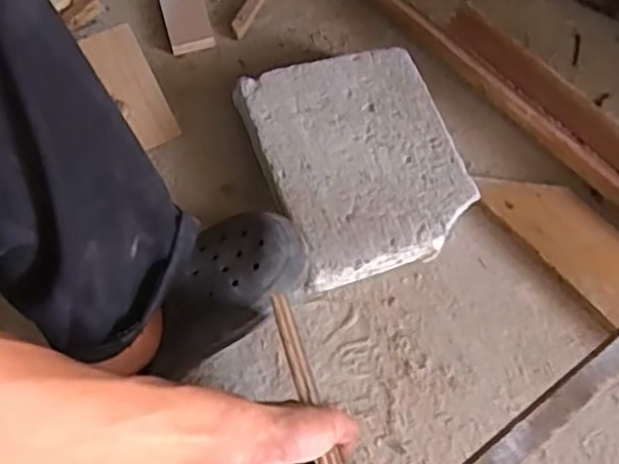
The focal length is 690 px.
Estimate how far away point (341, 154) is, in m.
0.74
